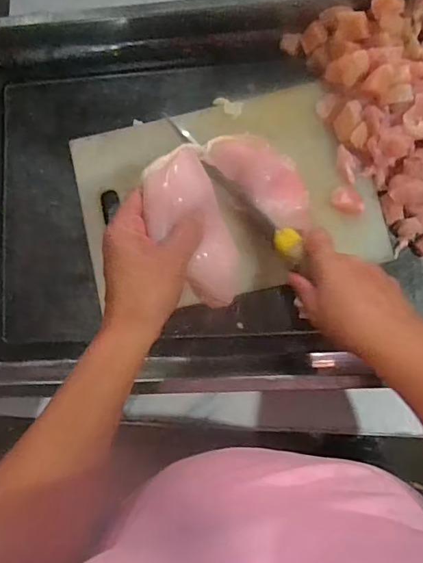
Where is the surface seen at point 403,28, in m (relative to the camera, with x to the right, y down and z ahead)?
(0.187, -0.247, 0.484)

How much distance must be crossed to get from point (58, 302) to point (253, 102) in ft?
0.99

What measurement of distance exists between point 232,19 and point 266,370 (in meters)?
0.37

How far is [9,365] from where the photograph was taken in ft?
1.68

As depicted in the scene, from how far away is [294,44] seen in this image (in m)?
0.52

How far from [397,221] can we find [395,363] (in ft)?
0.62

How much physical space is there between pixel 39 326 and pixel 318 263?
12.13 inches

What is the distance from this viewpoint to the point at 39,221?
0.54m

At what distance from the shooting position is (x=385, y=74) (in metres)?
0.46

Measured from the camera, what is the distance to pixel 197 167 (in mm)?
402

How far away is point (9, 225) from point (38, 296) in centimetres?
8.5

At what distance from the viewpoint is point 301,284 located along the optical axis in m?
0.43

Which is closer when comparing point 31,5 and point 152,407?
point 152,407

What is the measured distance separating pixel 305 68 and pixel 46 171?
302 millimetres

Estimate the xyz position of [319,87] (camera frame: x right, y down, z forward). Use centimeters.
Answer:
(11.0, -19.8, 50.4)

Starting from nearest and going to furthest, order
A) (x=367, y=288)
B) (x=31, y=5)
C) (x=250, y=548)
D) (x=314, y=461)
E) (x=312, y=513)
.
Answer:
(x=250, y=548) < (x=312, y=513) < (x=314, y=461) < (x=367, y=288) < (x=31, y=5)

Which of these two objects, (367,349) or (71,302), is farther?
(71,302)

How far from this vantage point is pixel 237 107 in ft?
1.69

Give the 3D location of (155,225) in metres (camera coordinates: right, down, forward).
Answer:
(-0.044, -0.043, 0.378)

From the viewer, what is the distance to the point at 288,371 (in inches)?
19.59

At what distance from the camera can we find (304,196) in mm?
475

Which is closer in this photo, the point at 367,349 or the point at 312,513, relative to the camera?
the point at 312,513

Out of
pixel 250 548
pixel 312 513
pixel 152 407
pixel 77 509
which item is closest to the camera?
pixel 250 548
